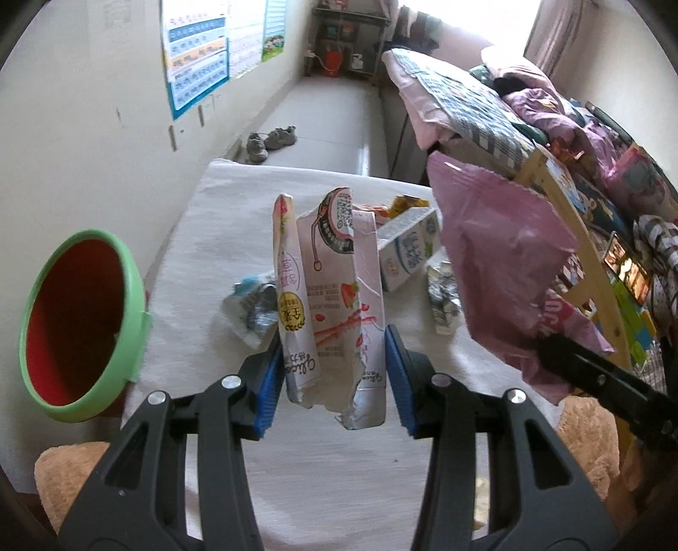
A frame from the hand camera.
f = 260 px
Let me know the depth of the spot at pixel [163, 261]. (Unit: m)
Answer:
0.261 m
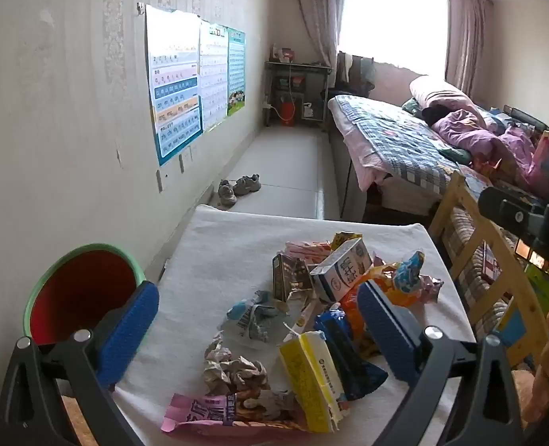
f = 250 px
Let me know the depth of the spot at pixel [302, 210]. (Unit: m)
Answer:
1.304 m
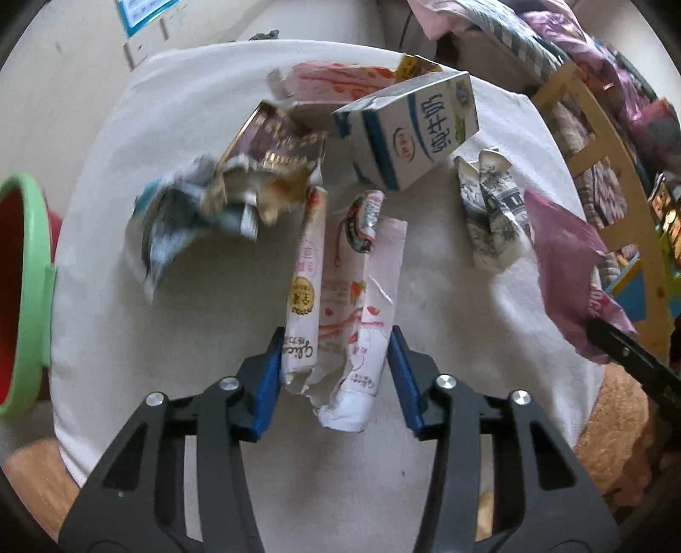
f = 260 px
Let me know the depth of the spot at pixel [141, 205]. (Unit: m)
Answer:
0.098 m
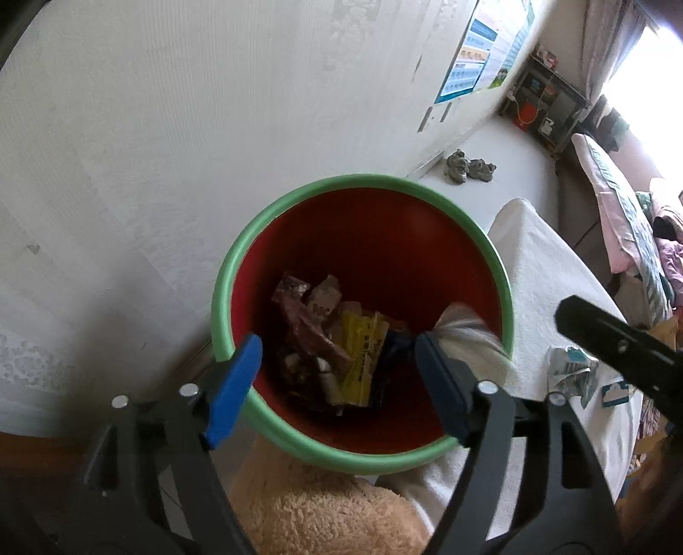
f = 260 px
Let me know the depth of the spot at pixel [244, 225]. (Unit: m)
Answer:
0.344 m
